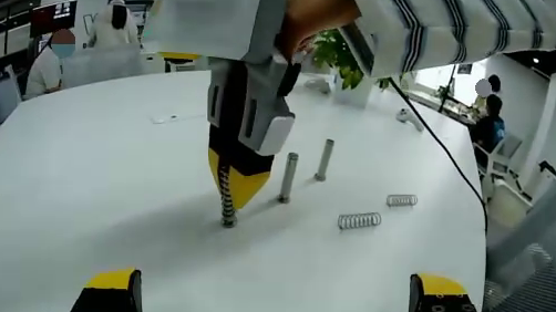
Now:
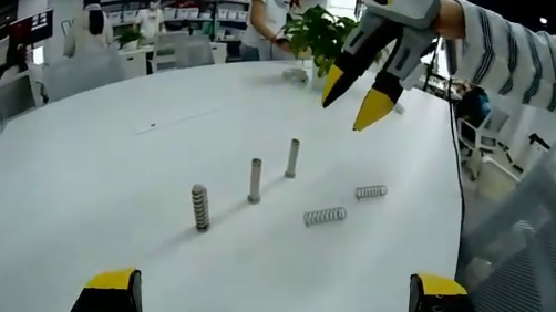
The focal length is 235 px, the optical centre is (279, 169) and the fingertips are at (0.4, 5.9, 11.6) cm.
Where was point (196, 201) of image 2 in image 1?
[226, 194]
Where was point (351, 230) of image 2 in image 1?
[383, 237]
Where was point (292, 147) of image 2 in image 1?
[326, 148]
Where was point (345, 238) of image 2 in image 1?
[377, 244]
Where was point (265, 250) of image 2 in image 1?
[297, 252]
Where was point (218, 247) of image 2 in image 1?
[244, 245]
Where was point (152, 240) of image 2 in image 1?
[167, 233]
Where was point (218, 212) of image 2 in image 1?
[246, 209]
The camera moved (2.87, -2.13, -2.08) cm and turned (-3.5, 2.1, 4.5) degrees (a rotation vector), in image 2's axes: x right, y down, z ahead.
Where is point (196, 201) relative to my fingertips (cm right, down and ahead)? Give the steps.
Match in image 1: (226, 194)
Lens distortion: too large to triangulate
Depth ≈ 21.8 cm
Right of the camera ≈ -8.1 cm
Down from the camera ≈ 3.2 cm
From the fingertips = (right, down, depth) − fingertips = (-8.1, 3.2, 21.8) − (0.4, 5.9, 11.6) = (-8.5, -2.7, 10.2) cm
Would closing now pinch that exact spot? no
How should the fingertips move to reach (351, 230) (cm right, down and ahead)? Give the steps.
Match in image 1: (383, 237)
Lens distortion: too large to triangulate
Depth ≈ 26.9 cm
Right of the camera ≈ 8.7 cm
Down from the camera ≈ 7.5 cm
From the fingertips = (right, down, depth) − fingertips = (8.7, 7.5, 26.9) − (0.4, 5.9, 11.6) = (8.3, 1.6, 15.3) cm
Would closing now pinch that exact spot? no
